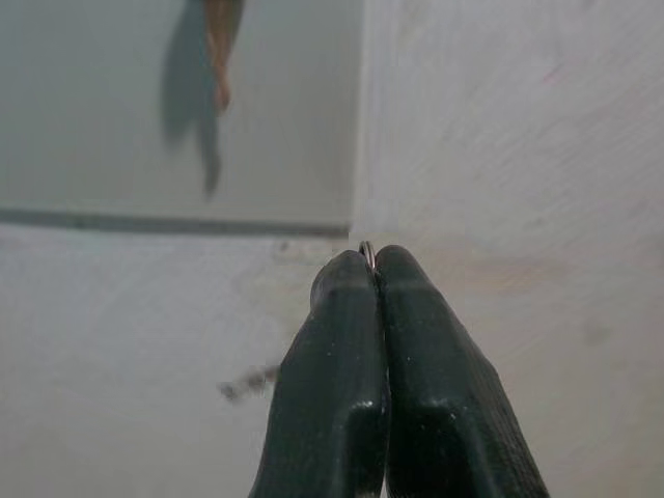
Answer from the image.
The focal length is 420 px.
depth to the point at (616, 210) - 220 mm
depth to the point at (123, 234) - 235 mm
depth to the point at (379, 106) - 201 mm
